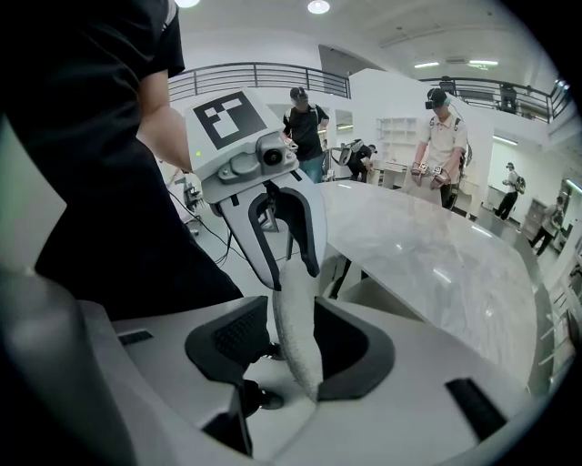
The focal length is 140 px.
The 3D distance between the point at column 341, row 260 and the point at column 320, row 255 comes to 35.8 centimetres.
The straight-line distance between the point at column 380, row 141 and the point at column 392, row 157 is 56.1 centimetres.
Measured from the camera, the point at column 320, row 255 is 13.1 centimetres away.
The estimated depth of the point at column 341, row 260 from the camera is 45.0 centimetres.
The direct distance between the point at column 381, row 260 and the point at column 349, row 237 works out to 11.3 centimetres.
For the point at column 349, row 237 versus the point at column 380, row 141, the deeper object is the point at column 380, row 141.
